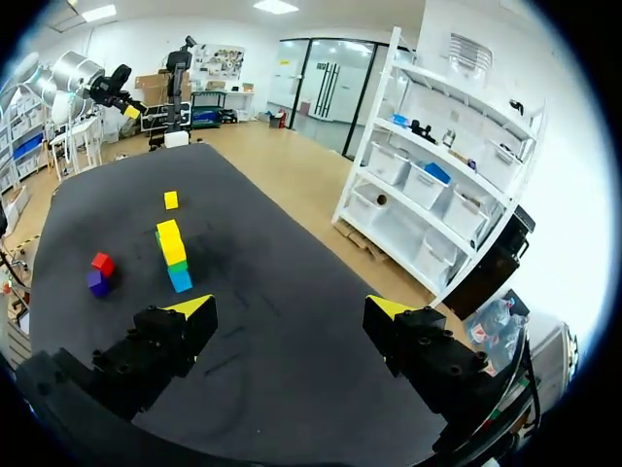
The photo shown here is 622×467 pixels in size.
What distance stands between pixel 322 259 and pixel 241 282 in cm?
16.9

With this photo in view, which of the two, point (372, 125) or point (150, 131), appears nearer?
point (372, 125)

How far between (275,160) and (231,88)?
2.26m

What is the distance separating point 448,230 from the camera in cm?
105.9

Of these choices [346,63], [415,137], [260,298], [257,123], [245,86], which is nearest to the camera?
[260,298]

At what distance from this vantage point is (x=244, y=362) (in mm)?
225

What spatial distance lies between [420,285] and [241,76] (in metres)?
4.51

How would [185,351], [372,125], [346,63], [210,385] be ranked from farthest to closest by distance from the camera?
[346,63], [372,125], [210,385], [185,351]

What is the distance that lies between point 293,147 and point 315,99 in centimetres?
120.7

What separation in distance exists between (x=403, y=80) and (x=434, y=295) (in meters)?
1.81

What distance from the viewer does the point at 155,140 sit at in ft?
7.32

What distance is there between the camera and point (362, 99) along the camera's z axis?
2.73 m

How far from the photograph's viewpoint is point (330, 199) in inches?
83.67

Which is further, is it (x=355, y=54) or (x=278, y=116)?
(x=278, y=116)

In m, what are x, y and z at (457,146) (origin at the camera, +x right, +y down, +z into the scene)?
(1.270, -0.638, 1.172)

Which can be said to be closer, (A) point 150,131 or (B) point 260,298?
(B) point 260,298

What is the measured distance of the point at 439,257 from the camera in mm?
1168

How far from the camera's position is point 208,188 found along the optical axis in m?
0.52

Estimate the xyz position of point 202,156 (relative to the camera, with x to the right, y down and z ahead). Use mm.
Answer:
(-348, -260, 670)

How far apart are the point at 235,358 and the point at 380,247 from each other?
57.59 inches

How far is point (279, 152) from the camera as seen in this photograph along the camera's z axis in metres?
2.88

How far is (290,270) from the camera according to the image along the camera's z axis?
1.215ft

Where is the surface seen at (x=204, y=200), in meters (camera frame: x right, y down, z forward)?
(-0.230, -0.064, 0.472)
